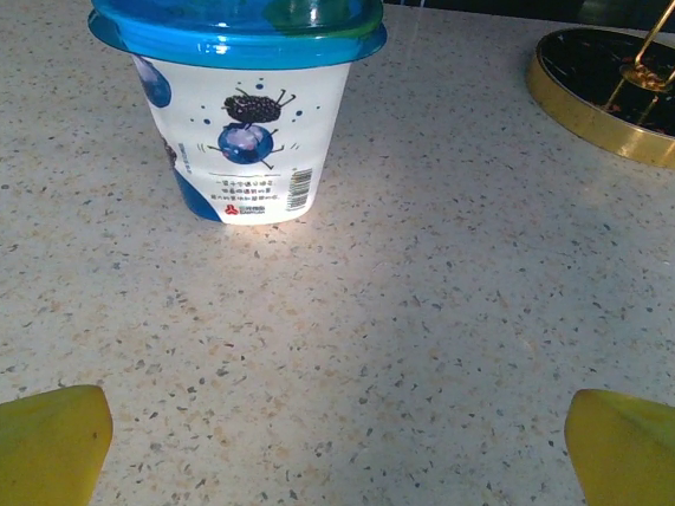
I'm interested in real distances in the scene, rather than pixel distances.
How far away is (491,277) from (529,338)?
33 mm

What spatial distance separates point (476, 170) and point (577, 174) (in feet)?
0.210

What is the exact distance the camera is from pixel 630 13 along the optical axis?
433 mm

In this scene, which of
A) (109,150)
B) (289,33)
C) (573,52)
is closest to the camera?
(289,33)

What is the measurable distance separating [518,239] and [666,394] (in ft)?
0.294

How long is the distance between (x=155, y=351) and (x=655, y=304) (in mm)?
224

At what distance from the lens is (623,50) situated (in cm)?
35.4

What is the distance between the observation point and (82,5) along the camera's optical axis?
0.346 m

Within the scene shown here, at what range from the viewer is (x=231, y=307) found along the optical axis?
19.0cm

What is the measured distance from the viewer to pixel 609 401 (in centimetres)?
8.2

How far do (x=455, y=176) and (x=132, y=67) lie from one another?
0.219 metres

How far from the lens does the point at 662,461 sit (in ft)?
0.222

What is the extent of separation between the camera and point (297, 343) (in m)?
0.183

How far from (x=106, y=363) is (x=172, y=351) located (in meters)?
0.023

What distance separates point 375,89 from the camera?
12.29 inches

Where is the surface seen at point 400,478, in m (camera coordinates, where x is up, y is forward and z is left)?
(-0.076, 0.156, -0.021)

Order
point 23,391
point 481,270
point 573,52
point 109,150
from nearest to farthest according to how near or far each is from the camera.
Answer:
point 23,391 < point 481,270 < point 109,150 < point 573,52

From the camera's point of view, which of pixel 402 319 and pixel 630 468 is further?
pixel 402 319

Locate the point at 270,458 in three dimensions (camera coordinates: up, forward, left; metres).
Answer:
(-0.069, 0.155, 0.023)

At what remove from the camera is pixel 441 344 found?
19.0 centimetres

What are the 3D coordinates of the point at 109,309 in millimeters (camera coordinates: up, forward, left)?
(-22, 182, 91)

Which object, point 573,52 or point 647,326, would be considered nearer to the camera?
point 647,326
